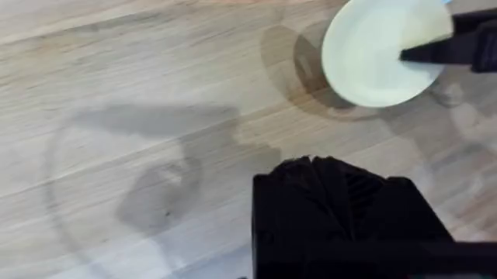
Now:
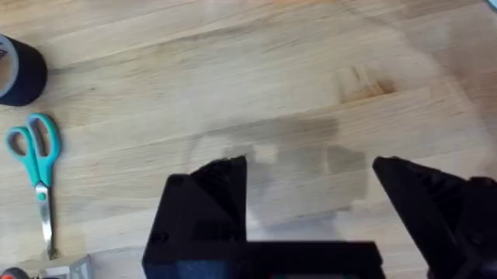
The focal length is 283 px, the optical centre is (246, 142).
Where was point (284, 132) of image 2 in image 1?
[231, 140]
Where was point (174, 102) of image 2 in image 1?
[76, 119]
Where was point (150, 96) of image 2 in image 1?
[35, 114]
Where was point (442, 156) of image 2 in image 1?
[384, 143]
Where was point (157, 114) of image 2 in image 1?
[51, 139]
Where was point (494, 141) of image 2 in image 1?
[422, 122]
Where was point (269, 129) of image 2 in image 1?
[212, 139]
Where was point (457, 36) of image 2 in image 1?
hidden
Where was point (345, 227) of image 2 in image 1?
hidden
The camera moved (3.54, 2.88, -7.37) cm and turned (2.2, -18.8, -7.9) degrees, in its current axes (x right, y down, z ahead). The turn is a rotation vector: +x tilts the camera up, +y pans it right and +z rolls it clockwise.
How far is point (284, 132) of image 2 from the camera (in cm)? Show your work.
In image 1: (231, 140)
Lens distortion: small
Corrected for the turn = (231, 140) rotated by (-2.2, 18.8, 7.9) degrees = (325, 156)
Shift in x = 325 − 284 = 41 px
Pixels from centre = 325 − 246 = 79 px
Depth = (focal length × move right − pixels from centre × move ahead) / shift = (283 × 3.54 − 79 × (-7.37)) / 41 = (1001.82 − (-582.23)) / 41 = 1584.05 / 41 = 38.6 cm
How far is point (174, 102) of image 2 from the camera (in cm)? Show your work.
In image 1: (76, 119)
Lens distortion: small
Corrected for the turn = (76, 119) rotated by (-2.2, 18.8, 7.9) degrees = (188, 118)
Shift in y = 118 − 102 = 16 px
Pixels from centre = 118 − 142 = -24 px
Depth = (focal length × move down − pixels from centre × move ahead) / shift = (283 × 2.88 − (-24) × (-7.37)) / 16 = (815.04 − 176.88) / 16 = 638.16 / 16 = 39.9 cm
